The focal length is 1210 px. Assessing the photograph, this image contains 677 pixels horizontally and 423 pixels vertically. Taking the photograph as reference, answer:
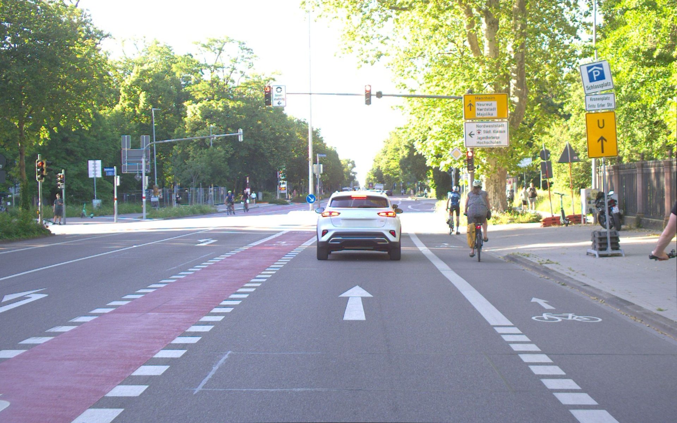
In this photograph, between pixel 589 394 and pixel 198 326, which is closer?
pixel 589 394

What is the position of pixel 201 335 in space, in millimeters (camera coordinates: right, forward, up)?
(-1376, 12375, -1299)

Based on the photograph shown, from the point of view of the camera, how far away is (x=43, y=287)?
61.6 feet

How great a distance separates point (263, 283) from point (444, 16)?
34532 millimetres

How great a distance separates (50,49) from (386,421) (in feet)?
113

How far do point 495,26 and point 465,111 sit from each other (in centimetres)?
424

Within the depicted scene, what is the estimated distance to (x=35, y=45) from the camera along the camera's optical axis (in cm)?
4005

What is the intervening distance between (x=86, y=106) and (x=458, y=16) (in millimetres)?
18091

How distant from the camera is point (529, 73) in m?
51.5

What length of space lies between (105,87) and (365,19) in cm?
1102

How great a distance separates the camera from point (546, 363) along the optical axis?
10399 mm

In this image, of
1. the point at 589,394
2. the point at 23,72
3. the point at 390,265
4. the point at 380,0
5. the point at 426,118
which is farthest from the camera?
the point at 426,118

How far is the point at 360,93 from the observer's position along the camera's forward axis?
1964 inches

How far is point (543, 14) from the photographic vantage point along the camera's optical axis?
52.2 metres

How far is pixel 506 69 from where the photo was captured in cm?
5034

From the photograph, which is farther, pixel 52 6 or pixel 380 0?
pixel 380 0

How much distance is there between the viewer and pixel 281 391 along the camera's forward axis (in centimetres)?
883

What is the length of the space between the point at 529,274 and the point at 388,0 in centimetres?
3213

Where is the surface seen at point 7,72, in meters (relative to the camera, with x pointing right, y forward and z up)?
(-11.36, 41.75, 4.62)

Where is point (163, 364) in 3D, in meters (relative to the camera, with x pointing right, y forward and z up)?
(-1.48, 10.36, -1.34)

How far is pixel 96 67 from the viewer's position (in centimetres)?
4729

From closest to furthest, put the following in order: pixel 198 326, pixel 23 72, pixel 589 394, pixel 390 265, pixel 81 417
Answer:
1. pixel 81 417
2. pixel 589 394
3. pixel 198 326
4. pixel 390 265
5. pixel 23 72

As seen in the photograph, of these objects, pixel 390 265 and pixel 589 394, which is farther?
pixel 390 265
